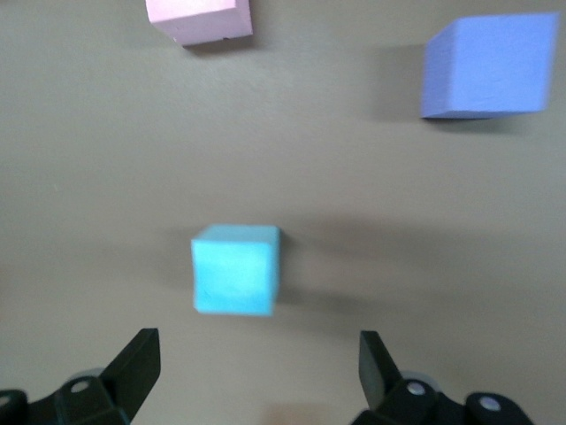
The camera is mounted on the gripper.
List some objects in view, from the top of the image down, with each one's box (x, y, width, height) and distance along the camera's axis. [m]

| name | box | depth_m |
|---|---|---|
| pink cube | [146, 0, 107, 46] | 0.251 |
| blue cube | [421, 12, 138, 107] | 0.226 |
| light blue cube | [192, 224, 87, 91] | 0.271 |

